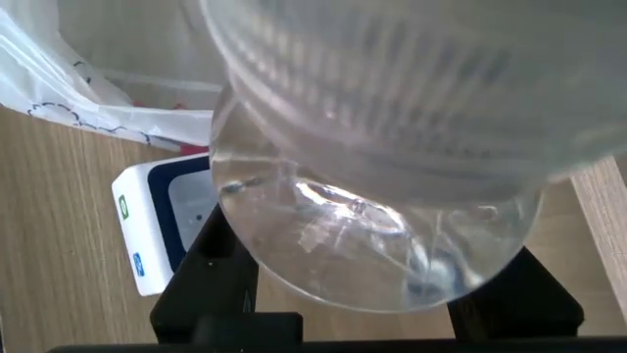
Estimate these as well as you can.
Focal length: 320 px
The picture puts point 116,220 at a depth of 0.262 metres.
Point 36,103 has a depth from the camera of 0.238 metres.
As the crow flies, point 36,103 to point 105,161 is 0.061 metres.
